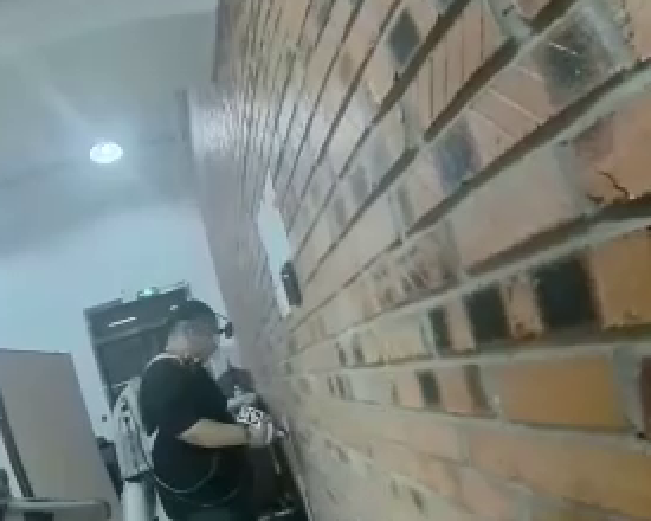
Question: How far from the camera would you say the spot at pixel 436,294 is?
Answer: 0.316 meters.

Question: How far from the camera would you say the spot at pixel 278,273 is?
Answer: 0.980 meters.

Question: How far from the camera would you say the spot at pixel 353,287 is?
Answer: 0.504 meters.

Question: How far from the camera would you say the spot at pixel 67,491 is?
Answer: 1.729 meters.

Question: How far from the camera would you say the spot at pixel 192,242 is?
Answer: 5.921 meters.

Question: How far from the camera would you say the spot at pixel 427,72 is?
Answer: 0.283 meters.

Question: Estimate depth: the spot at pixel 474,491.
Answer: 0.288 meters.

Question: what is distance between the spot at pixel 353,287 and the spot at pixel 436,294
Answer: 0.198 meters.

